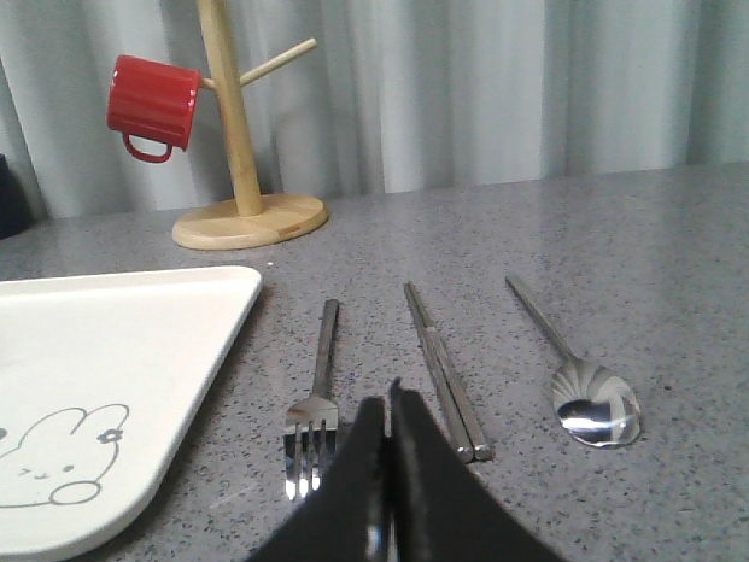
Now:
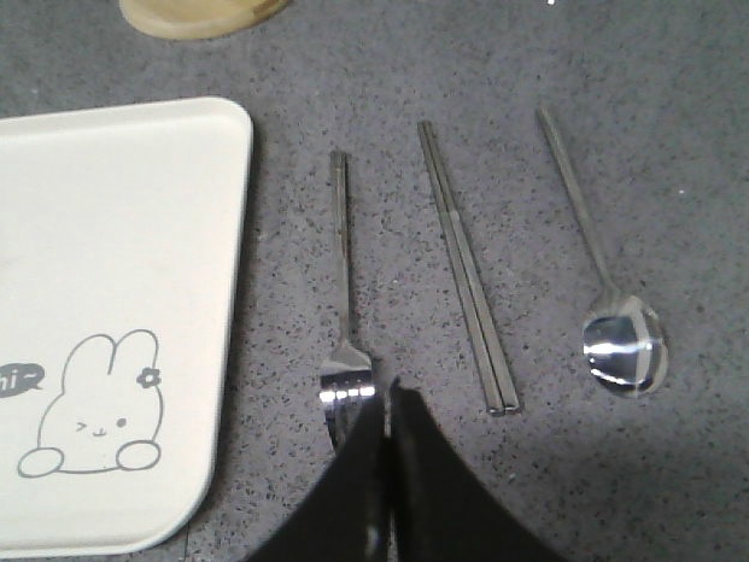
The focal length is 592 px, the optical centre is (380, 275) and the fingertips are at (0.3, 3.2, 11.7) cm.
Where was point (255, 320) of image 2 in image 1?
[230, 399]
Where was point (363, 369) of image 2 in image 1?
[332, 412]
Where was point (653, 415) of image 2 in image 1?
[631, 461]
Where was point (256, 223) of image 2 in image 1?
[248, 341]
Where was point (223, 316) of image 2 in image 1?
[197, 391]
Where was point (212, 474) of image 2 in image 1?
[147, 504]
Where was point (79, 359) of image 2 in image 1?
[45, 425]
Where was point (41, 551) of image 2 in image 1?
out of view
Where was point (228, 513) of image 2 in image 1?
[156, 544]
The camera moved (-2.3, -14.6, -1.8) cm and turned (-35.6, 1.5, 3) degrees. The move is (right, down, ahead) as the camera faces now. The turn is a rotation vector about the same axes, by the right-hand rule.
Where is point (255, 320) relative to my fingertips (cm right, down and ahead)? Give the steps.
Same point in image 1: (230, 399)
Lens distortion: small
With the camera's turn undone = (230, 399) rotated by (35.6, -1.5, -3) degrees = (199, 23)
Shift in y = 23 - 320 = -297 px
Pixels from centre = 23 - 275 = -252 px
Depth = (focal length * move down - pixels from centre * move ahead) / shift = (592 * (-14.6) - (-252) * (-1.8)) / (-297) = (-8643.2 - 453.6) / (-297) = -9096.8 / (-297) = 30.6 cm
Right of the camera = (x - centre x) * depth / focal length = (255 - 380) * 30.6 / 592 = -6.5 cm
Down from the camera = (y - centre y) * depth / focal length = (320 - 275) * 30.6 / 592 = 2.3 cm
Offset = (right, down, depth) - fingertips = (-6.5, 2.3, 30.6) - (0.3, 3.2, 11.7) = (-6.8, -0.9, 18.9) cm
Between the fingers? no
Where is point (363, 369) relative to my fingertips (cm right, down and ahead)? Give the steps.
Same point in image 1: (332, 412)
Lens distortion: small
With the camera's turn undone = (332, 412) rotated by (35.6, -1.5, -3) degrees = (310, 32)
Shift in y = 32 - 369 = -337 px
Pixels from centre = 32 - 275 = -243 px
Depth = (focal length * move down - pixels from centre * move ahead) / shift = (592 * (-14.6) - (-243) * (-1.8)) / (-337) = (-8643.2 - 437.4) / (-337) = -9080.6 / (-337) = 26.9 cm
Right of the camera = (x - centre x) * depth / focal length = (363 - 380) * 26.9 / 592 = -0.8 cm
Down from the camera = (y - centre y) * depth / focal length = (369 - 275) * 26.9 / 592 = 4.3 cm
Offset = (right, down, depth) - fingertips = (-0.8, 4.3, 26.9) - (0.3, 3.2, 11.7) = (-1.1, 1.1, 15.2) cm
Between the fingers? no
